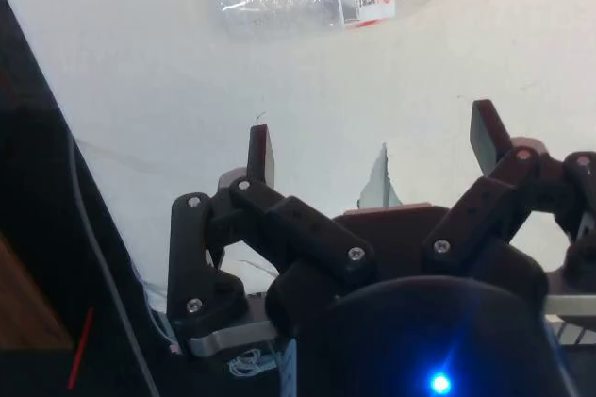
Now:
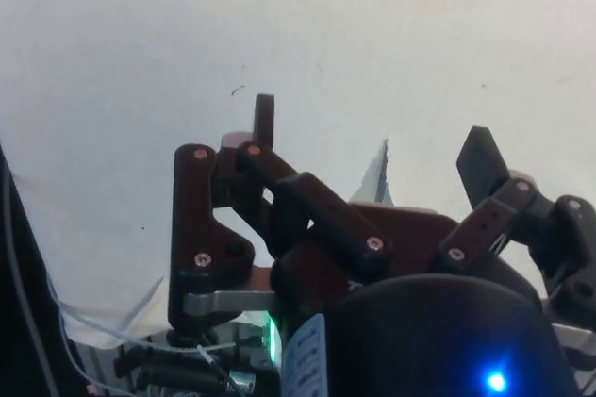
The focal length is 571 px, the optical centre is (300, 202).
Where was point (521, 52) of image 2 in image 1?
[485, 69]
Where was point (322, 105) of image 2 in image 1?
[328, 121]
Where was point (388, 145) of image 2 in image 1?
[387, 147]
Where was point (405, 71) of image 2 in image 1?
[391, 91]
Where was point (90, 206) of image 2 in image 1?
[158, 209]
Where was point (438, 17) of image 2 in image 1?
[412, 49]
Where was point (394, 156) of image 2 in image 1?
[393, 155]
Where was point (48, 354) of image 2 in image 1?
[138, 321]
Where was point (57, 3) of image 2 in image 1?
[121, 67]
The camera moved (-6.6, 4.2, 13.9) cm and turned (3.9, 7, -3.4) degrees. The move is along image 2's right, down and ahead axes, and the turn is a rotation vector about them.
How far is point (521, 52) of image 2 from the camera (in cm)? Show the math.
In image 1: (485, 69)
Lens distortion: small
Corrected for the turn = (485, 69) rotated by (-3.9, -7, 3.4) degrees = (415, 122)
Shift in x = 415 - 521 = -106 px
Pixels from centre = 415 - 300 = 115 px
Depth = (focal length * move right - pixels from centre * move ahead) / shift = (571 * (-6.6) - 115 * 13.9) / (-106) = (-3768.6 - 1598.5) / (-106) = -5367.1 / (-106) = 50.6 cm
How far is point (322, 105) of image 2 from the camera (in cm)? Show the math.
In image 1: (328, 121)
Lens distortion: small
Corrected for the turn = (328, 121) rotated by (-3.9, -7, 3.4) degrees = (262, 160)
Shift in x = 262 - 322 = -60 px
Pixels from centre = 262 - 300 = -38 px
Depth = (focal length * move right - pixels from centre * move ahead) / shift = (571 * (-6.6) - (-38) * 13.9) / (-60) = (-3768.6 - (-528.2)) / (-60) = -3240.4 / (-60) = 54.0 cm
